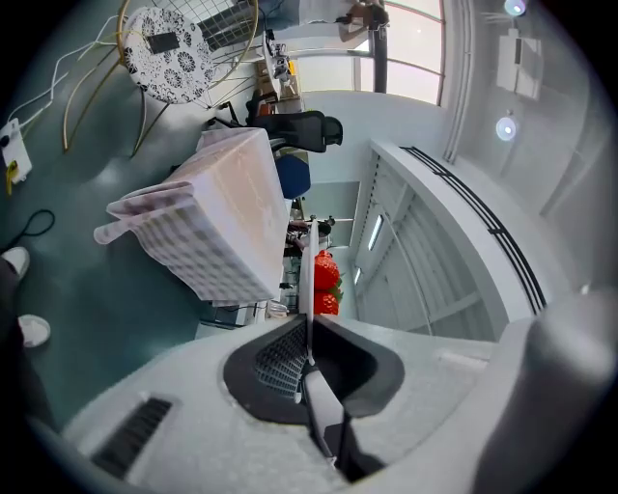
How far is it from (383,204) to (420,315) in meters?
2.77

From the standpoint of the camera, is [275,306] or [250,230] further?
[275,306]

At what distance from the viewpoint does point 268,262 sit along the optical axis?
636mm

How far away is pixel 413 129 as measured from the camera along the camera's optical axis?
9.096 feet

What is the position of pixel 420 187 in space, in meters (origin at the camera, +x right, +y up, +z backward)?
(1.579, 0.816, -1.707)

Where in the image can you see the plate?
[305, 252]

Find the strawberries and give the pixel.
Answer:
(325, 286)

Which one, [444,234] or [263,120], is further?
[444,234]

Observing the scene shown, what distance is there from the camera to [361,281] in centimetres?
508.3

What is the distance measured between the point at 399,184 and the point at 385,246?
151.2 cm

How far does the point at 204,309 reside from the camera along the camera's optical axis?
92.5 cm

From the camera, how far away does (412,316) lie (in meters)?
2.30

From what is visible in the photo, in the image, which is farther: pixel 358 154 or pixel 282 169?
pixel 358 154

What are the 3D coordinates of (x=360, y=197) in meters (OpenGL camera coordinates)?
(1.692, 1.579, -4.562)

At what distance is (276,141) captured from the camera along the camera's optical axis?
1.15 meters

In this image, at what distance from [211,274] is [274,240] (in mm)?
343

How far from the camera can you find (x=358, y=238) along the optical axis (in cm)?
581.3

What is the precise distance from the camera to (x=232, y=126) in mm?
1071

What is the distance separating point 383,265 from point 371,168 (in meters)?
2.83
